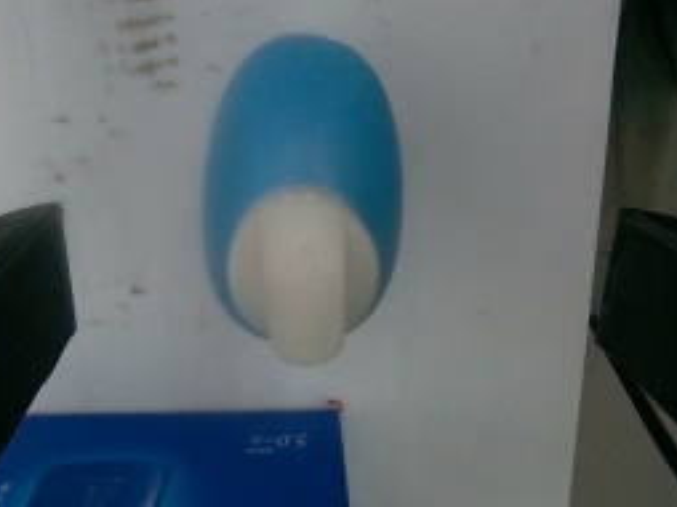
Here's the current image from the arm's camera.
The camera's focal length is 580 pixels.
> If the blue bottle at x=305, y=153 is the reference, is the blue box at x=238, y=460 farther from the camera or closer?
farther
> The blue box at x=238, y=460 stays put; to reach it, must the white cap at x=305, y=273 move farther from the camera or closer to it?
farther
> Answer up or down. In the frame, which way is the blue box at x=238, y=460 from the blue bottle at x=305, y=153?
down
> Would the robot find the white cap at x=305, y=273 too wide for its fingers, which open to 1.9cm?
yes
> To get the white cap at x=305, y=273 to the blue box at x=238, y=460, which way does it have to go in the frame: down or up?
down
